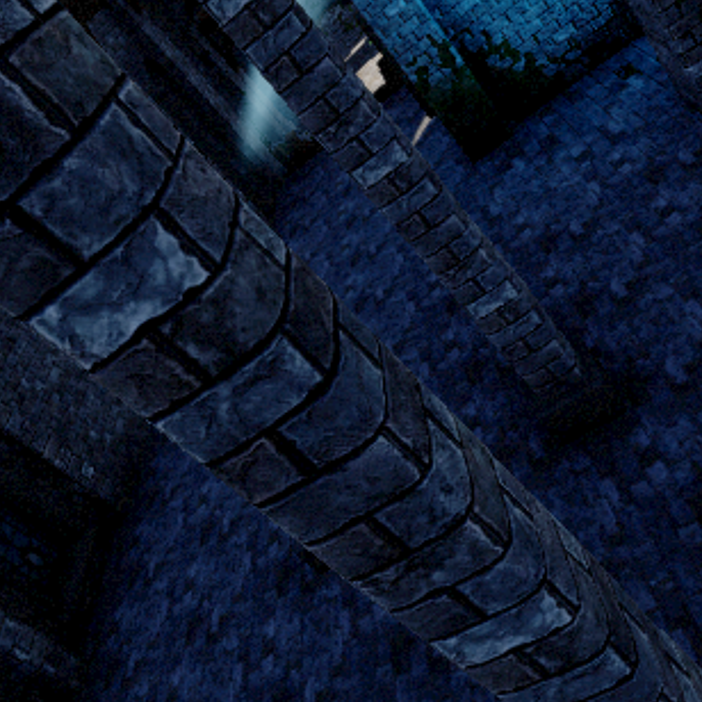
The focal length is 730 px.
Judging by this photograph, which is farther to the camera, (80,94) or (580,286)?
(580,286)

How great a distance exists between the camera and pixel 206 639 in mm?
8971

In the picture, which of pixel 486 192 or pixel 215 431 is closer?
pixel 215 431

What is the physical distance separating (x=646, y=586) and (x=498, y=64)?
8.76 m

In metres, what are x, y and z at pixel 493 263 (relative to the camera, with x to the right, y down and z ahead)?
(1.18, -0.77, 6.24)

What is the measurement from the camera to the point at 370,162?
5610 mm

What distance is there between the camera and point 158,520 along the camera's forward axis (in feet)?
37.9

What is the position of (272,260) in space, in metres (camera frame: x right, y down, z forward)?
(-0.21, -0.24, 1.85)

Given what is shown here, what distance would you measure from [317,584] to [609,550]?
3.34m

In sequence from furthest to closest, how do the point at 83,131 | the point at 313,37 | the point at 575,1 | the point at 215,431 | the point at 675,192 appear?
the point at 575,1, the point at 675,192, the point at 313,37, the point at 215,431, the point at 83,131

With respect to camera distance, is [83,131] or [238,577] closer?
[83,131]

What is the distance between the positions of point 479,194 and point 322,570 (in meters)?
6.49

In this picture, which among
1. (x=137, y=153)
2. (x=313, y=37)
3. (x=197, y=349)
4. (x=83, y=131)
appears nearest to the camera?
(x=83, y=131)

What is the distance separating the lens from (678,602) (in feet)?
19.0

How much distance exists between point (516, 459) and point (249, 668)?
371 cm

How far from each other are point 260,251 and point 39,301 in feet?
1.78

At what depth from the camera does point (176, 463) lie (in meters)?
12.4

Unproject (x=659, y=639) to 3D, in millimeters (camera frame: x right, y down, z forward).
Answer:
(1206, 1126, 3052)

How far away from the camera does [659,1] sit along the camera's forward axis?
8.13m

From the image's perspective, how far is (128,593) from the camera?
10739 mm

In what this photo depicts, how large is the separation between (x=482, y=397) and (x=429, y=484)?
670 centimetres

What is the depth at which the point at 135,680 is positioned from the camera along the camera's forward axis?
30.6ft

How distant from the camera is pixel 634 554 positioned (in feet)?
20.5
